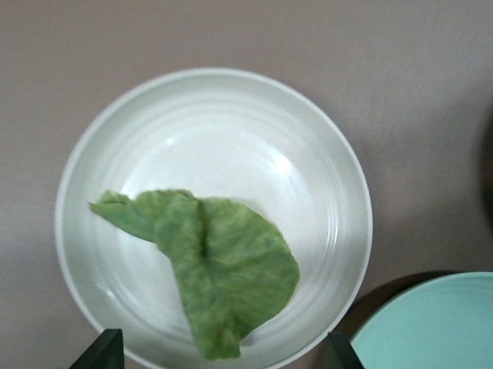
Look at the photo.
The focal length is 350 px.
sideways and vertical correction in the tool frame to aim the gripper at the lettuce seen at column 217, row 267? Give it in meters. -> You'd move 0.009 m to the left and 0.024 m up.
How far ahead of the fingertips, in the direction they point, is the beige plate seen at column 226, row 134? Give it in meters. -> Roughly 0.078 m ahead of the tips.
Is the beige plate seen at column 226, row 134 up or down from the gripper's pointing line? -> It's up.
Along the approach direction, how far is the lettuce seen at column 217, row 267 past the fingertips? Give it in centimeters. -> 6.6 cm.
